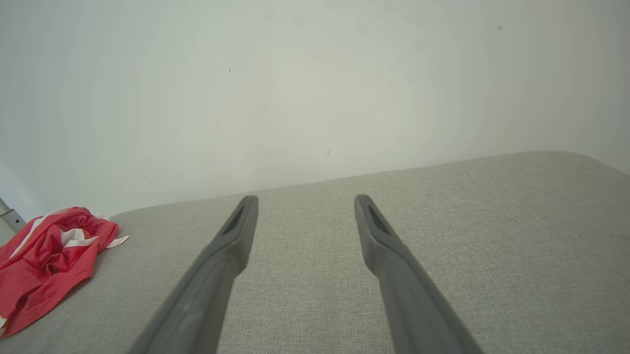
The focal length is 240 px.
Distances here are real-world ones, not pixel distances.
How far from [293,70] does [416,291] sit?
52.1 cm

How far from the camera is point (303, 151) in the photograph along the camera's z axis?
59.1cm

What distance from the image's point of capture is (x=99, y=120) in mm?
639

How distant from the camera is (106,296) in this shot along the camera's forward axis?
29.1 cm

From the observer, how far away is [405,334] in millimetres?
59

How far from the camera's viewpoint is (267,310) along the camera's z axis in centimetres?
22.7

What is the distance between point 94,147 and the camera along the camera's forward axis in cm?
68.1

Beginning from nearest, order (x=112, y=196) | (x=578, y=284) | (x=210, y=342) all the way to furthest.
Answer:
(x=210, y=342)
(x=578, y=284)
(x=112, y=196)

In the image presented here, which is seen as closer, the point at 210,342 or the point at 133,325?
the point at 210,342

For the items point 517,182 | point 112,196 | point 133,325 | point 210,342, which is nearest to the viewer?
point 210,342

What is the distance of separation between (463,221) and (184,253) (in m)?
0.357

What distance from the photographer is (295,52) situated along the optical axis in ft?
1.624

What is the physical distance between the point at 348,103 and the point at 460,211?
1.077 feet

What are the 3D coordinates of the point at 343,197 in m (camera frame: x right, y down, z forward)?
(0.046, 0.032, 0.375)

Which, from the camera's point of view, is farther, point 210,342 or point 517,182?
point 517,182

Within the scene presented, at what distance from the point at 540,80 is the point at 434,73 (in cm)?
20.2

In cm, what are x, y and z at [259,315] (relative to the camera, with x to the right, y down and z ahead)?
(-5.1, 13.0, 22.5)

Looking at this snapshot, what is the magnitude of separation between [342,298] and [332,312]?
1.6 cm

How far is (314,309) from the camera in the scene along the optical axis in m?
0.218

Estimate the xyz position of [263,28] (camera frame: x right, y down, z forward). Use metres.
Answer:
(-0.104, -0.303, 0.485)

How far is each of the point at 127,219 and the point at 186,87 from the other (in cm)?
32.2

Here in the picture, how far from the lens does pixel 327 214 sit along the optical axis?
0.339m

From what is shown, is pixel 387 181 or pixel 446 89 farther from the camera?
pixel 446 89
